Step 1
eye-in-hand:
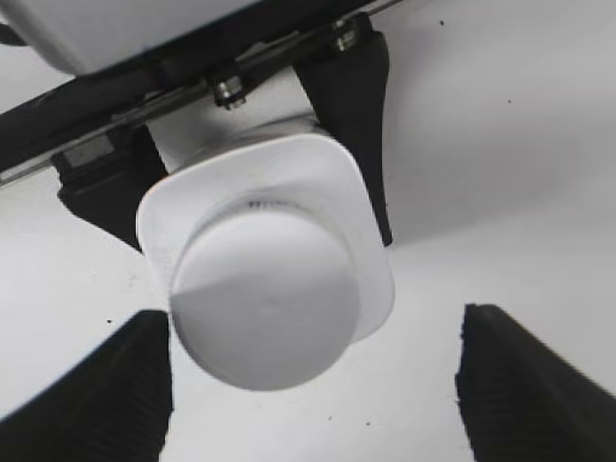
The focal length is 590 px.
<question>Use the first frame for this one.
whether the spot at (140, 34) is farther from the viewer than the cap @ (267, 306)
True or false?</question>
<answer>False.</answer>
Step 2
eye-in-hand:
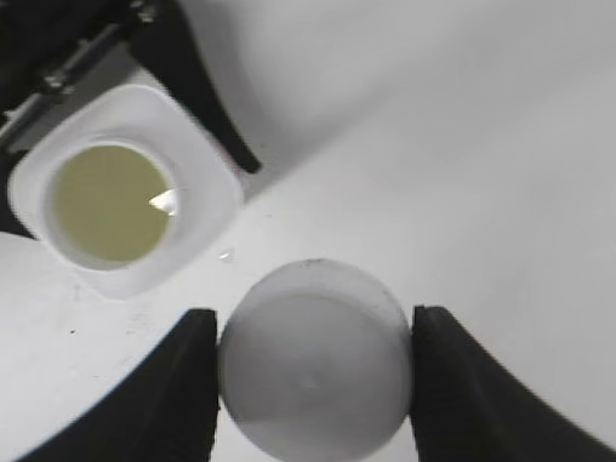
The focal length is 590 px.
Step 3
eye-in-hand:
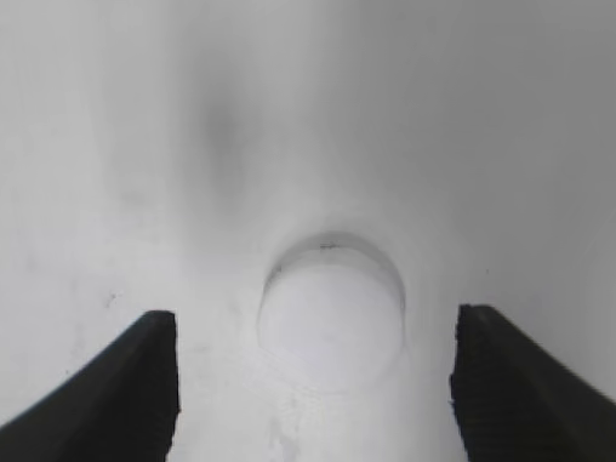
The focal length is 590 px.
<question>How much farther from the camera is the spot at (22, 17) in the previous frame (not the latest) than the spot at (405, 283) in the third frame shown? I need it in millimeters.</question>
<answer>25</answer>
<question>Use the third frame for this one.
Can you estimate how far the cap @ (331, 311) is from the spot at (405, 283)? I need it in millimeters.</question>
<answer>21</answer>
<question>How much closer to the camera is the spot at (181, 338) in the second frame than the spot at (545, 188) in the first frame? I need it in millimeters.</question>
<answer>130</answer>
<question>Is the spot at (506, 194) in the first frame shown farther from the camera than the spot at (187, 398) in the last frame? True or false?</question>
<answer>True.</answer>
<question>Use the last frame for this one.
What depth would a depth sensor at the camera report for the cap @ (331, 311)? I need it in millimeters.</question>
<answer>156</answer>
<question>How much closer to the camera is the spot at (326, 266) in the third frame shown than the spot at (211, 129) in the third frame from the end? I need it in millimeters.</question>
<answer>81</answer>
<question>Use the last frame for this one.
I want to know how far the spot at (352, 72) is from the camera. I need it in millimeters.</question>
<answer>139</answer>
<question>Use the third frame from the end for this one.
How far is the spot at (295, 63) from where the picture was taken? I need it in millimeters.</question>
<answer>177</answer>
